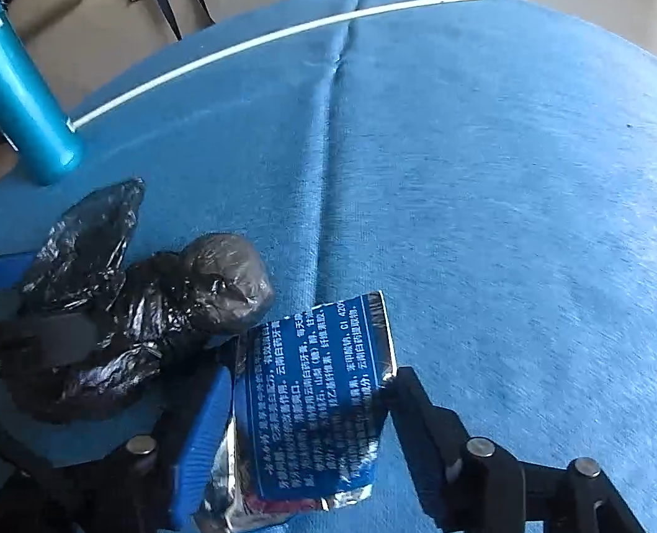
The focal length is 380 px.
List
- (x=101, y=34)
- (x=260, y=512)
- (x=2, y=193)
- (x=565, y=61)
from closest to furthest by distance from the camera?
(x=260, y=512), (x=565, y=61), (x=2, y=193), (x=101, y=34)

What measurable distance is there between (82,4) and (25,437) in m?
0.78

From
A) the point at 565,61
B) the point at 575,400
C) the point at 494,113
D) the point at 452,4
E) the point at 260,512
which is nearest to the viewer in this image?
the point at 260,512

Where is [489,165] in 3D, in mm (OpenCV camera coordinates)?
(92, -57, 197)

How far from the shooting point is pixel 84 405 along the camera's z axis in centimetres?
12.0

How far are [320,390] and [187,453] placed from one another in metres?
0.05

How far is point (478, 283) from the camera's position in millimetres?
158

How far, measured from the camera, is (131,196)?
0.15 metres

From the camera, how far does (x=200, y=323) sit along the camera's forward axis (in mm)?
132

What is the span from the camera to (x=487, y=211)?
0.589 ft

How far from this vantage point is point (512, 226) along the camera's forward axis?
0.17 m

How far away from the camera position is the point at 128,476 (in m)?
0.06

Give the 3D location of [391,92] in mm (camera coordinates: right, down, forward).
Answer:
(47, -127, 255)

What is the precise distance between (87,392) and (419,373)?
0.13m

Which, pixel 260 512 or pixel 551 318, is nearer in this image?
pixel 260 512

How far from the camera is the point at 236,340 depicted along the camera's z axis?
0.13m

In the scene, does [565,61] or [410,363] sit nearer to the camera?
[410,363]

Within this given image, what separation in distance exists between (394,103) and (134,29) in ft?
2.02

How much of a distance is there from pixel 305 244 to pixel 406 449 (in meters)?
0.12

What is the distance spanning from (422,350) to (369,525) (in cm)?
7.0

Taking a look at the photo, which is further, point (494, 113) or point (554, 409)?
point (494, 113)

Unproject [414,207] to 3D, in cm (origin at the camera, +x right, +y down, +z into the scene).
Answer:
(4.4, -3.0, 18.8)

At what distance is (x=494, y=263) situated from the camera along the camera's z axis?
162 mm
